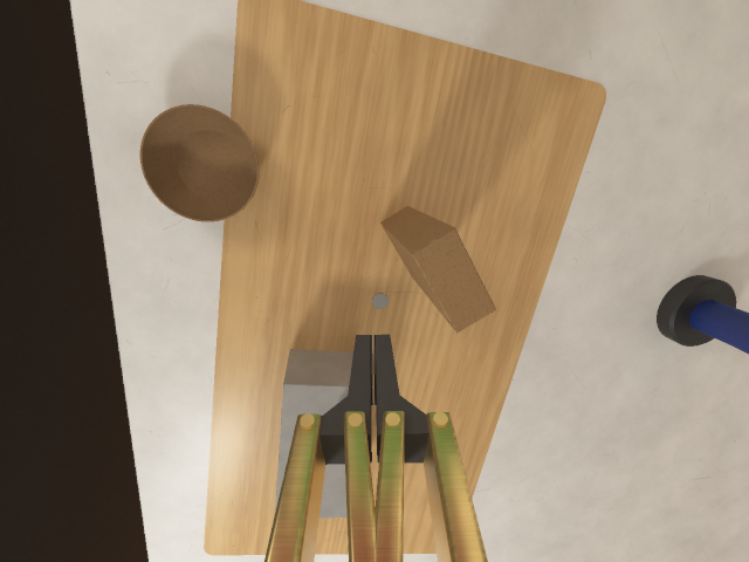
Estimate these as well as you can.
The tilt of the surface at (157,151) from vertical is 25°.
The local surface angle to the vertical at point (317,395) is 90°.
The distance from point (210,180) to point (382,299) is 20.5 cm.
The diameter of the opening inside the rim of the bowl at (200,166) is 8.9 cm.
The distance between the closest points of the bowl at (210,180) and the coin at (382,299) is 15.9 cm.
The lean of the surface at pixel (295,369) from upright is 0°.
